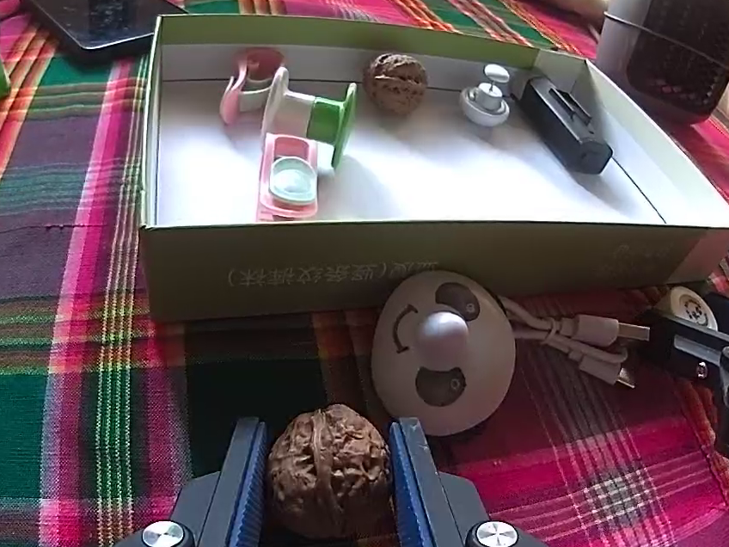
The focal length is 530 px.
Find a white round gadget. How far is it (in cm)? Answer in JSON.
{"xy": [444, 337], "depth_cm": 13.0}
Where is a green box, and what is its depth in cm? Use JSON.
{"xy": [430, 189], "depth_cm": 20.5}
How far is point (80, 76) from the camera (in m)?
0.23
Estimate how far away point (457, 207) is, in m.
0.20
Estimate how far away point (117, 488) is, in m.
0.11
